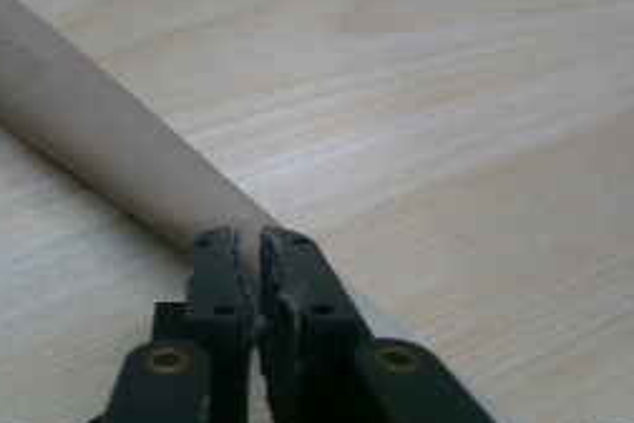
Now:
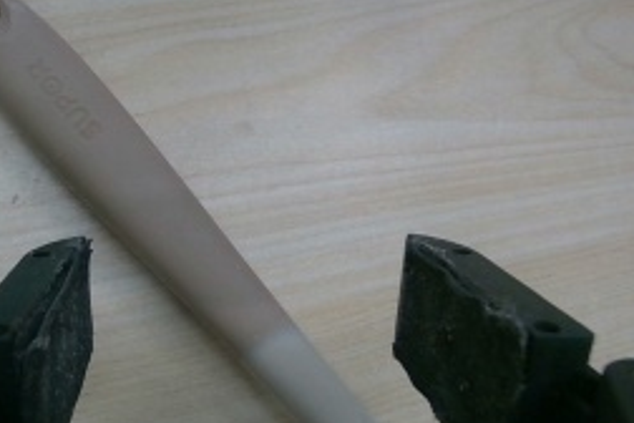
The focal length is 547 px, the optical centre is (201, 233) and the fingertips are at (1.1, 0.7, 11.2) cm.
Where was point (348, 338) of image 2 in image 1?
[363, 258]
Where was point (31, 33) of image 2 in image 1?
out of view
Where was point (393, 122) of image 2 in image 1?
[359, 37]
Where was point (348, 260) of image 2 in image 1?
[346, 177]
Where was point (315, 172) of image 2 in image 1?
[292, 94]
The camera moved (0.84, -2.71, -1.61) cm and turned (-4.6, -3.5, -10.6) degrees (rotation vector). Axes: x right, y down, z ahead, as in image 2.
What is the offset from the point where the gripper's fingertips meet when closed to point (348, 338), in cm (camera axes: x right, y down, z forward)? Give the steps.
Same point in image 1: (363, 258)
Lens distortion: small
Without the rotation = (363, 258) rotated by (4.6, 3.5, 10.6) degrees = (396, 247)
Disparity in y = 247 − 338 = -91 px
Pixels from centre = 247 − 233 = 14 px
Depth = (focal length × move down − pixels from centre × move ahead) ÷ disparity = (547 × (-2.71) − 14 × (-1.61)) ÷ (-91) = (-1482.37 − (-22.54)) ÷ (-91) = -1459.83 ÷ (-91) = 16.0 cm
Right of the camera = (x − centre x) × depth ÷ focal length = (348 − 201) × 16.0 ÷ 547 = 4.3 cm
Down from the camera = (y − centre y) × depth ÷ focal length = (338 − 233) × 16.0 ÷ 547 = 3.1 cm
From the fingertips = (right, down, depth) − fingertips = (4.3, 3.1, 16.0) − (1.1, 0.7, 11.2) = (3.2, 2.4, 4.8) cm
Between the fingers? no
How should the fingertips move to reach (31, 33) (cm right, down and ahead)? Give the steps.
Same point in image 1: out of view, so can't triangulate
Depth by eye ≈ 14.0 cm
Right of the camera = (x − centre x) × depth ÷ focal length = (31 − 201) × 14.0 ÷ 547 = -4.4 cm
Down from the camera = (y − centre y) × depth ÷ focal length = (33 − 233) × 14.0 ÷ 547 = -5.1 cm
From the fingertips = (right, down, depth) − fingertips = (-4.4, -5.1, 14.0) − (1.1, 0.7, 11.2) = (-5.5, -5.8, 2.8) cm
Between the fingers? no
